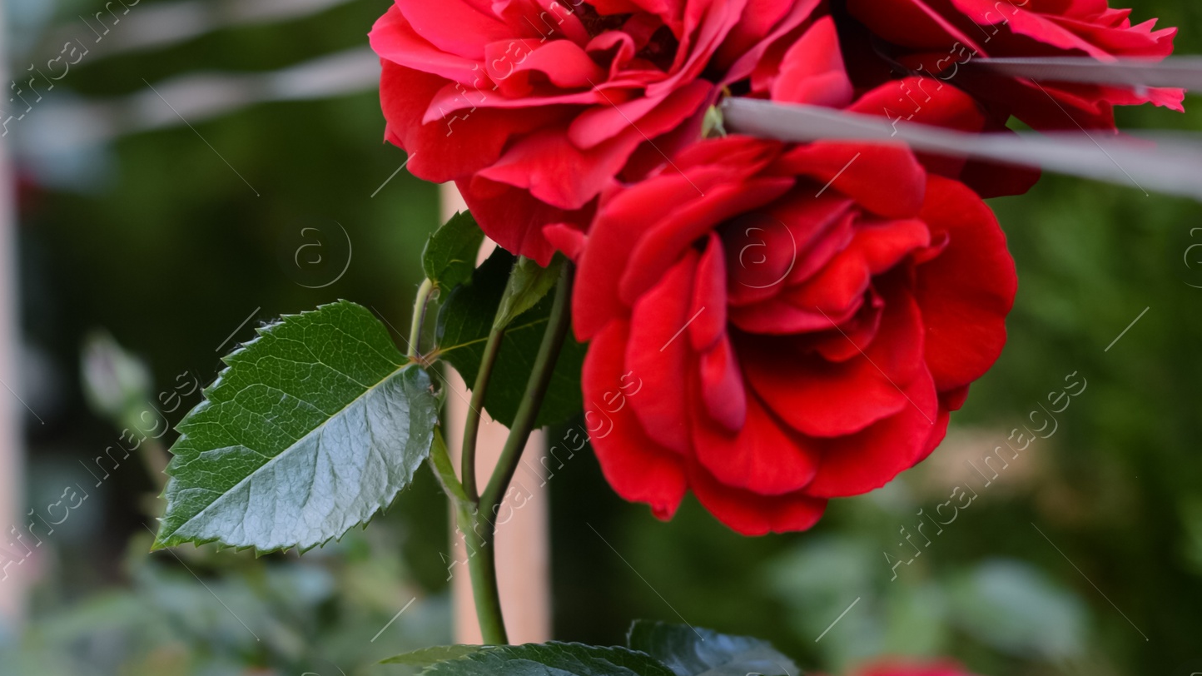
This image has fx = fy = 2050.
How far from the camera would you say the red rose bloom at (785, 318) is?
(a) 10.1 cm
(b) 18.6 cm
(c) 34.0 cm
(c) 34.0 cm
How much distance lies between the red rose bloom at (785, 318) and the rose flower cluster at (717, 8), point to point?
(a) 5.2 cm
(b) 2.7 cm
(a) 5.2 cm
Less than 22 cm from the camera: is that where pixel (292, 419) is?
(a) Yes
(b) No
(b) No
